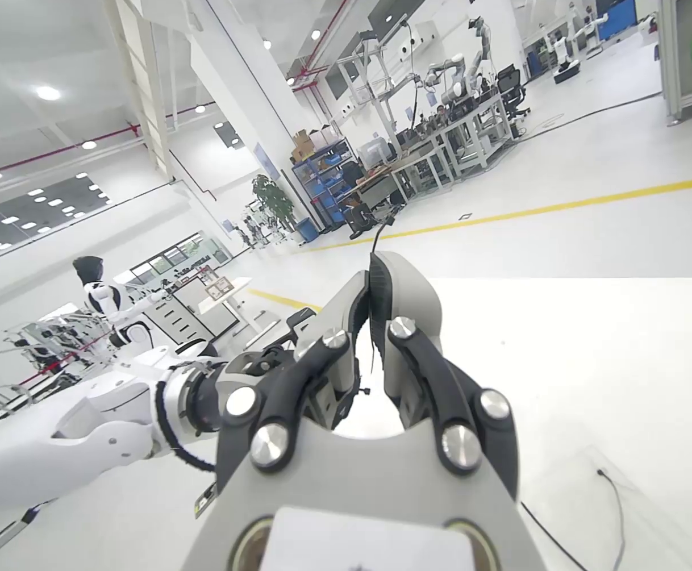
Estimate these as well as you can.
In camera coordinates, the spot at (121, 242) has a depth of 19.7 feet.
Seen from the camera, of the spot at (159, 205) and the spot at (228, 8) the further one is the spot at (159, 205).
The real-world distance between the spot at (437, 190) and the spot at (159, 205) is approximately 21.1 feet.
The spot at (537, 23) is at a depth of 13.7 feet.
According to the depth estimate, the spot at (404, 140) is 13.6 feet from the camera.
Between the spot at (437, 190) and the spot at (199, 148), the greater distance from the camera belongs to the spot at (199, 148).
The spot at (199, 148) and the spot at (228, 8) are 10.1 feet apart.
